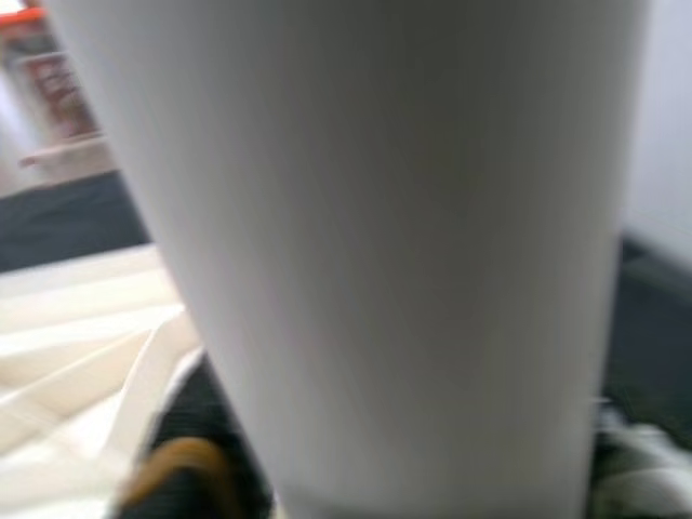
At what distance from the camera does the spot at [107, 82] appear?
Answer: 4.6 centimetres
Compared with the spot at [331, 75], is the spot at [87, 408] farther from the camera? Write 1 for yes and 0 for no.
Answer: 1
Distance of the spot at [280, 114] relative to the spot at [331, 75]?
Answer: 0.6 centimetres
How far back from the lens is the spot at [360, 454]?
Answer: 6.0 centimetres
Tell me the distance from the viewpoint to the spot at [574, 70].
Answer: 4.2 centimetres
